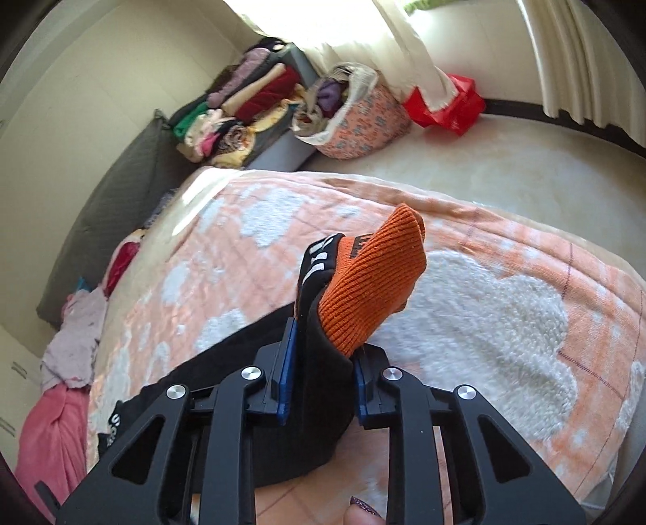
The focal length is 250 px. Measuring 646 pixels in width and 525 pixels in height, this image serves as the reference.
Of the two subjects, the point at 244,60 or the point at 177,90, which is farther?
the point at 177,90

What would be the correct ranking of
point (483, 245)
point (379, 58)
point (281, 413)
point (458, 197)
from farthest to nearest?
point (379, 58)
point (458, 197)
point (483, 245)
point (281, 413)

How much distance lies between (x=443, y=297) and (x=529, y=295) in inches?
2.14

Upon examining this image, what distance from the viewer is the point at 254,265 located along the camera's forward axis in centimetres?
26.5

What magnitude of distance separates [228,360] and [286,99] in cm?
157.8

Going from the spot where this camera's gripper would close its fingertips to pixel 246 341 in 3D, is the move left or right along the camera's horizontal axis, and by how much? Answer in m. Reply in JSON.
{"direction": "left", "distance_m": 0.063}

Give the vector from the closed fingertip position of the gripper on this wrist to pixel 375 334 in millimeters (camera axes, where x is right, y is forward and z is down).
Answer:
(33, 19, 7)

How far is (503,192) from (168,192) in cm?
201.4

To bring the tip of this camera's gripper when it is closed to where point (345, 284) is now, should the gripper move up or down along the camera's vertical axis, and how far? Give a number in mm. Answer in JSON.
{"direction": "up", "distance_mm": 29}

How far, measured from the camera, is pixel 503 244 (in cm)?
12.5

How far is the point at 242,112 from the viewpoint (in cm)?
124.9

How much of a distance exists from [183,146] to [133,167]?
481 millimetres

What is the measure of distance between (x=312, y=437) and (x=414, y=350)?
7.5 cm

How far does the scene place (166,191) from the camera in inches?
62.23

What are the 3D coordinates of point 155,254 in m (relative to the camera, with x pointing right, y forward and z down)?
(-0.584, 0.731, -0.036)

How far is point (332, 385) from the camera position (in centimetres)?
9.1

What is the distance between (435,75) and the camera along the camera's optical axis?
2.563ft

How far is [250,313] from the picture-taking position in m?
0.220

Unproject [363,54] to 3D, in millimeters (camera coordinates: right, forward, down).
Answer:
(225, 967, -1132)

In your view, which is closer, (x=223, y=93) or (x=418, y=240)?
(x=418, y=240)

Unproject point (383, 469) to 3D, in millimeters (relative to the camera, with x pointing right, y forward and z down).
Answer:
(33, 94, 107)

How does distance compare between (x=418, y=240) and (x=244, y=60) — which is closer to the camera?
(x=418, y=240)

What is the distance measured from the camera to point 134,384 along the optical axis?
302 millimetres

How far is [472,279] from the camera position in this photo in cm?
12.9

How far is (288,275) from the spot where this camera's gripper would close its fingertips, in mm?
100

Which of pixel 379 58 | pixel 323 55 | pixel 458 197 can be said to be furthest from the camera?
pixel 323 55

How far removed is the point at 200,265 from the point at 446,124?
44.19 inches
